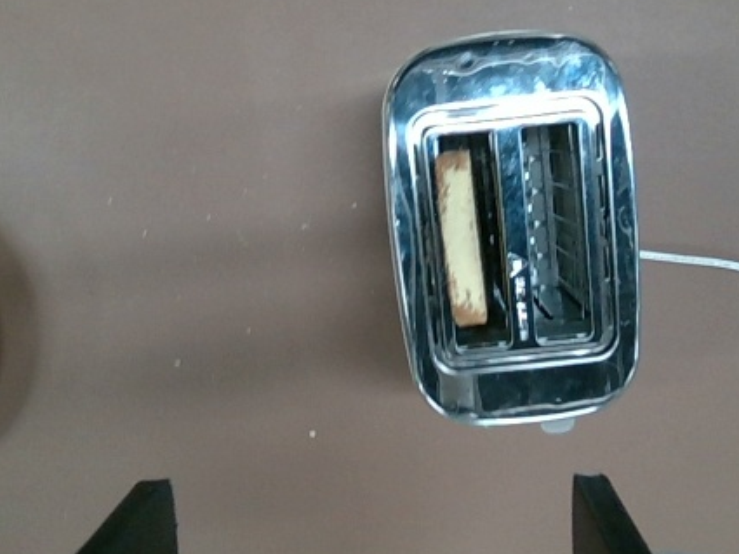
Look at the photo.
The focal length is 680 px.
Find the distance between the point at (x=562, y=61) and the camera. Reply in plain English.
Depth: 39.3 cm.
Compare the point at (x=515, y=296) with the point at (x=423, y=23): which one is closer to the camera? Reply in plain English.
The point at (x=515, y=296), I think.
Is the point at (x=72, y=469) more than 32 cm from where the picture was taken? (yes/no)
yes
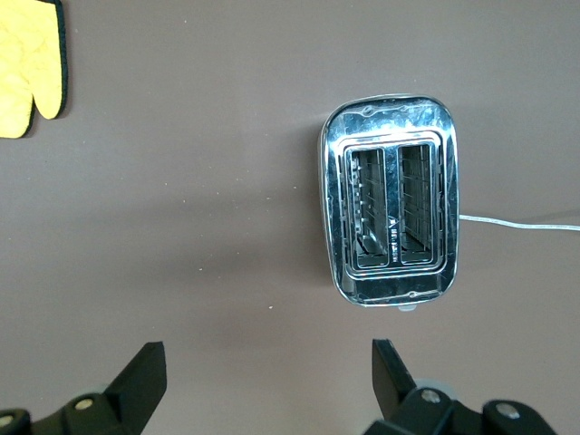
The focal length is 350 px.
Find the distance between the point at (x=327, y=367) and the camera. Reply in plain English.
Depth: 64.3 cm.
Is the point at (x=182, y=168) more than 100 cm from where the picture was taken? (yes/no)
no
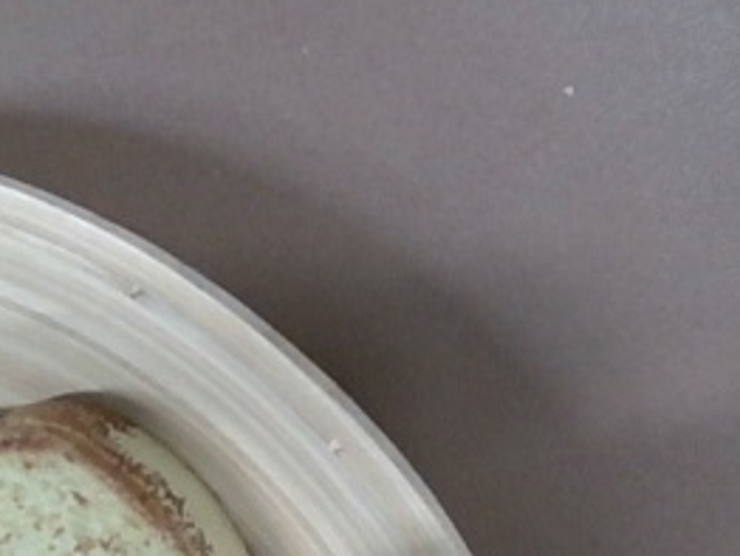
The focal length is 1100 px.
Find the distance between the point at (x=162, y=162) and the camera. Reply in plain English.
Depth: 22.5 cm.
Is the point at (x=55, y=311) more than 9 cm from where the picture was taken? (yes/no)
yes
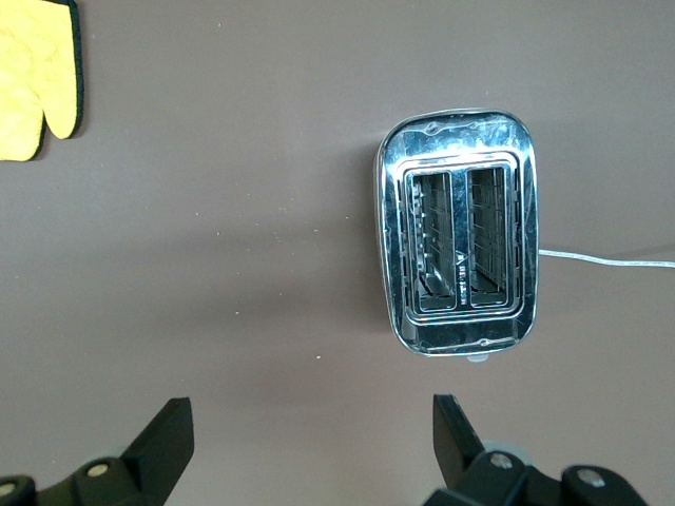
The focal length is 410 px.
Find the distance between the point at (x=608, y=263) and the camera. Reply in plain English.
Depth: 58.1 cm.
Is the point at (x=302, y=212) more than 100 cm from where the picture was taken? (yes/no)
no
